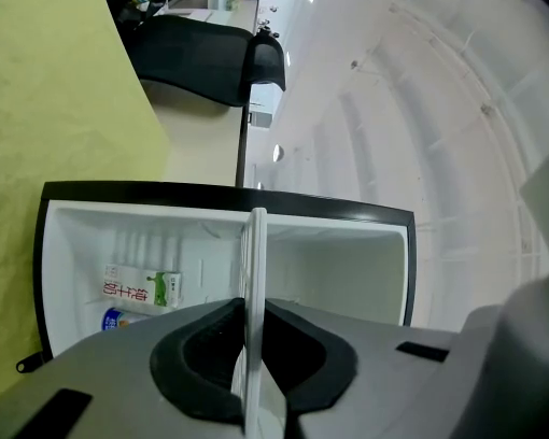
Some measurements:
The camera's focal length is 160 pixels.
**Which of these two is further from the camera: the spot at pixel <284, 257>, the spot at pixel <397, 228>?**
The spot at pixel <284, 257>, it's more distant.

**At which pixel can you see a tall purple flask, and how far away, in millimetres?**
I can't answer that: there isn't a tall purple flask in the photo.

